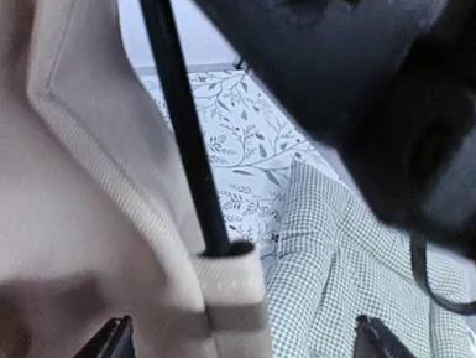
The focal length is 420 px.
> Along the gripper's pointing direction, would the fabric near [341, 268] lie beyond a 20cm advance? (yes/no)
yes
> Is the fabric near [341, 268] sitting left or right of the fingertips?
right
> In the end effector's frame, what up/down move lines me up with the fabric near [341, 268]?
down 28.9cm
